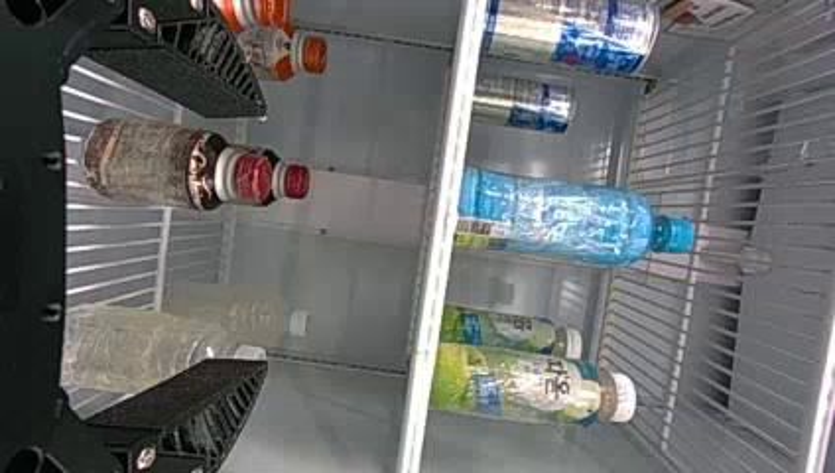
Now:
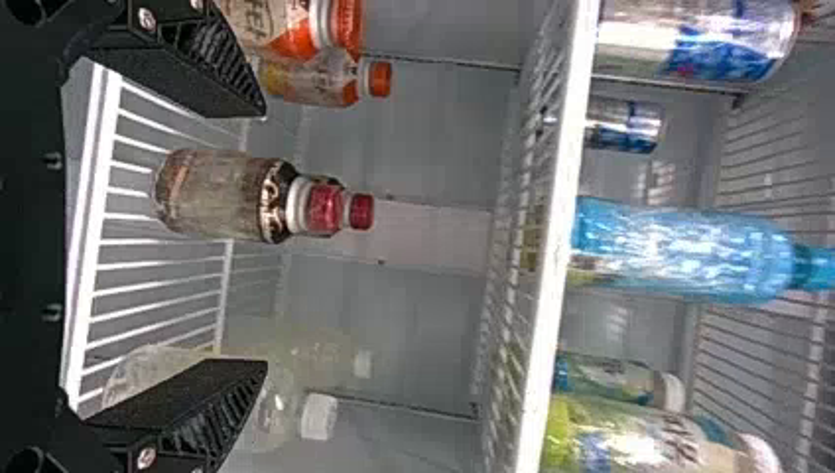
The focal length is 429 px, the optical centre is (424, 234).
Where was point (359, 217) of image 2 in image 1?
[294, 187]
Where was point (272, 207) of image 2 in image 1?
[201, 176]
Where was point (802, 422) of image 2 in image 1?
[674, 366]
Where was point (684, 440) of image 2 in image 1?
[562, 378]
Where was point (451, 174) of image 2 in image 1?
[389, 148]
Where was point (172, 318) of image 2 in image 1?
[109, 280]
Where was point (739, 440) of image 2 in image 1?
[609, 378]
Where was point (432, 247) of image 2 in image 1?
[370, 217]
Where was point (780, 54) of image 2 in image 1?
[646, 50]
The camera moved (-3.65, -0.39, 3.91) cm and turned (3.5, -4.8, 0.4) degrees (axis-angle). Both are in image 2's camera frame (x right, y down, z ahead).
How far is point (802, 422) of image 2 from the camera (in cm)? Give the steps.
Match in image 1: (674, 366)
Lens distortion: small
With the camera's turn undone = (674, 366) rotated by (-3.5, 4.8, -0.4) degrees = (732, 402)
Shift in x = 732 - 802 = -70 px
Pixels from centre = 732 - 424 = 308 px
Depth = (focal length × move right - pixels from centre × move ahead) / shift = (429 × (-3.65) - 308 × 3.91) / (-70) = (-1565.85 - 1204.28) / (-70) = -2770.13 / (-70) = 39.6 cm
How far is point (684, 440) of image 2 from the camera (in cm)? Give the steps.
Match in image 1: (562, 378)
Lens distortion: small
With the camera's turn undone = (562, 378) rotated by (-3.5, 4.8, -0.4) degrees = (608, 412)
Shift in x = 608 - 684 = -76 px
Pixels from centre = 608 - 424 = 184 px
Depth = (focal length × move right - pixels from centre × move ahead) / shift = (429 × (-3.65) - 184 × 3.91) / (-76) = (-1565.85 - 719.44) / (-76) = -2285.29 / (-76) = 30.1 cm
